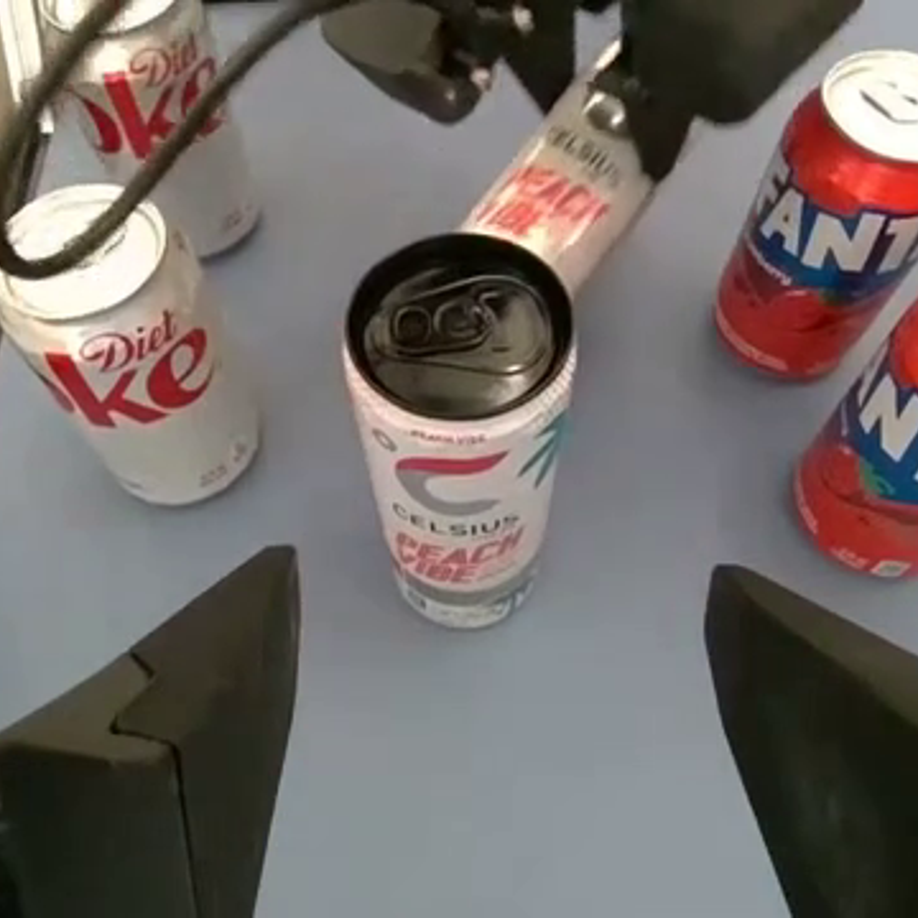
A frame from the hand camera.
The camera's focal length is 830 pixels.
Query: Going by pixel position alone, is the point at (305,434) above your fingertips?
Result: yes
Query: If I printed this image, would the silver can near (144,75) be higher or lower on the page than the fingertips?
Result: higher
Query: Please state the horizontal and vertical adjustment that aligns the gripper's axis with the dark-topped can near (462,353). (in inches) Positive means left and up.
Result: [+0.2, +0.5]
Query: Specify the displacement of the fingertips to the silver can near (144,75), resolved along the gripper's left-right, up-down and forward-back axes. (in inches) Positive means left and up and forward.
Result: [+4.9, +3.3, +10.0]
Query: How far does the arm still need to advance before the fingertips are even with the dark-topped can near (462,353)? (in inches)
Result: 3.7
